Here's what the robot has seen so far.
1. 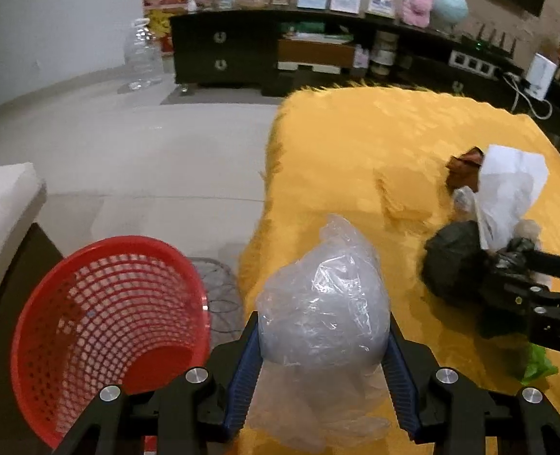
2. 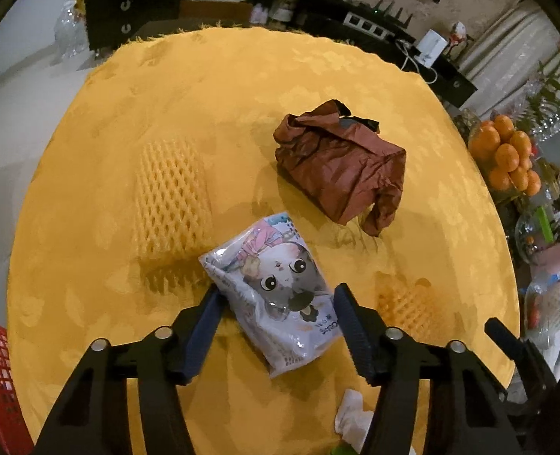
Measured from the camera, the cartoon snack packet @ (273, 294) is 10 cm away.
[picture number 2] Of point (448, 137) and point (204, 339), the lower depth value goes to point (204, 339).
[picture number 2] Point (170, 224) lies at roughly 11 cm from the camera.
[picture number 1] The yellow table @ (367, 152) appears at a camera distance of 37 cm.
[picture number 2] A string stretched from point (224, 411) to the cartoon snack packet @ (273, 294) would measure 8 cm.
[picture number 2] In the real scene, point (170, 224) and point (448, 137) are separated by 44 cm, point to point.
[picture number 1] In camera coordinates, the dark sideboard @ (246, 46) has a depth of 117 cm.
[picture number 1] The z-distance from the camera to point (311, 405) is 11 cm.
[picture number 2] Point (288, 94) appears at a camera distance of 21 cm.
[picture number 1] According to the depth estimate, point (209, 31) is 111 cm from the camera.
